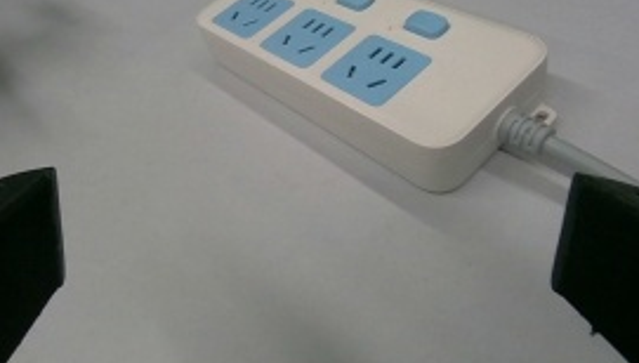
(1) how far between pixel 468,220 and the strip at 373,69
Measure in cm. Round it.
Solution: Roughly 7 cm.
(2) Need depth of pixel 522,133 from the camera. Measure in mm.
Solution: Roughly 195 mm.
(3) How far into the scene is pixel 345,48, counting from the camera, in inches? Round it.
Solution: Roughly 9 in.
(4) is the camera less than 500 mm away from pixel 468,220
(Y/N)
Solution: Y.
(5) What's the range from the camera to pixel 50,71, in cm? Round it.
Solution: Roughly 33 cm.
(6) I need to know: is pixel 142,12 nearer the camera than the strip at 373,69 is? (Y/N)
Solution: N.
